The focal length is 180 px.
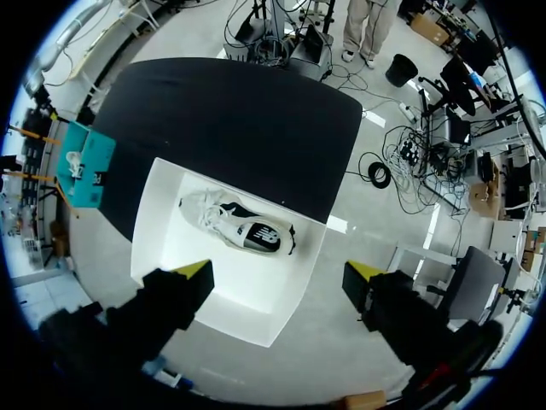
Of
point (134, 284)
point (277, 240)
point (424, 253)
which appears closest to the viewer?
point (277, 240)

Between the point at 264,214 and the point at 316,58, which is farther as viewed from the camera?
the point at 316,58

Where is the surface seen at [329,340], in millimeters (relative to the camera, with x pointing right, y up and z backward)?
(464, -1205, -1170)

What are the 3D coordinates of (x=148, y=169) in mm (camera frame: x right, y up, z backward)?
(-404, 102, -460)

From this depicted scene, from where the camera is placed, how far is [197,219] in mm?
379

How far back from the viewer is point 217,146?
45.5cm

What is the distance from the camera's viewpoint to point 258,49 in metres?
0.988

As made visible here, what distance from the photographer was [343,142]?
1.456 feet

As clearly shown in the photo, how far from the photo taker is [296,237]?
442 millimetres

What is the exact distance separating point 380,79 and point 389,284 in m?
1.881

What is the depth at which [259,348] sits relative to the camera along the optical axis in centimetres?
118.6

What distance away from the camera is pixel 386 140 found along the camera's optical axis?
1180 millimetres

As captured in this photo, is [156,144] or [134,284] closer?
[156,144]

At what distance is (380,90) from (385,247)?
1.353 meters

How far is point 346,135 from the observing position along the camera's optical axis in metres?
0.444

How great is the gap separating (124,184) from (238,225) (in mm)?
486

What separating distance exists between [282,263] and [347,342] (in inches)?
58.15
